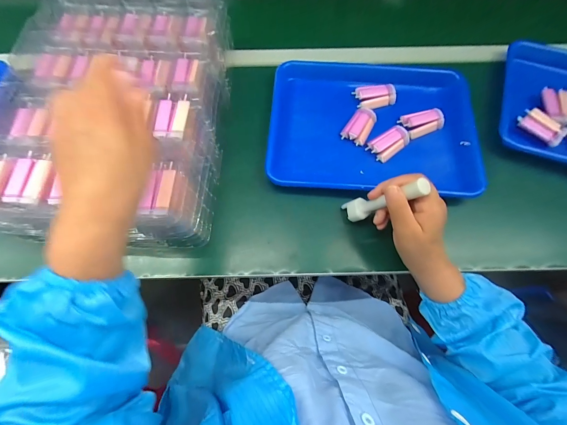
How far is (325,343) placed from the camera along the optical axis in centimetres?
37.7

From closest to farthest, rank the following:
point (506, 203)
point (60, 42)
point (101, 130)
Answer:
1. point (101, 130)
2. point (60, 42)
3. point (506, 203)

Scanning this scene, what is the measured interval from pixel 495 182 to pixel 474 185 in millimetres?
262

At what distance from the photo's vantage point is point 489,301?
0.314m

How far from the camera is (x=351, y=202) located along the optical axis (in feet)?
1.268

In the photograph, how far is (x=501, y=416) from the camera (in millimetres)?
252

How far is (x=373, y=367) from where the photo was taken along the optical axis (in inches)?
12.94

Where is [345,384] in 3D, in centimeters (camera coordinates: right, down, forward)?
(6.5, 18.0, 27.9)

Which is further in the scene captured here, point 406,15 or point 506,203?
point 406,15

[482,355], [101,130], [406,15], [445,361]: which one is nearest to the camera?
[101,130]

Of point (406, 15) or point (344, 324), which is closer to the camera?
point (344, 324)

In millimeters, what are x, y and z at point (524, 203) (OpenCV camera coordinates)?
(531, -19, 589)

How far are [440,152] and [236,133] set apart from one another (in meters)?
0.351

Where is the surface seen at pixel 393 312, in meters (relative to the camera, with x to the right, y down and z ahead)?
(0.198, 0.180, 0.481)

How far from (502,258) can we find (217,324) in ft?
2.752

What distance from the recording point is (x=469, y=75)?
23.23 inches

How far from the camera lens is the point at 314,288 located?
0.536m

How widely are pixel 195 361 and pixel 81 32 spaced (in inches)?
23.29

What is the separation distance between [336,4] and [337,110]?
20.53 inches

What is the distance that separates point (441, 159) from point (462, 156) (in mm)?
30

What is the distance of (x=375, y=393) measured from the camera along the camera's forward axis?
28.0 cm

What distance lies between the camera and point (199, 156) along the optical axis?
14.24 inches

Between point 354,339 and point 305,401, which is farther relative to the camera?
point 354,339
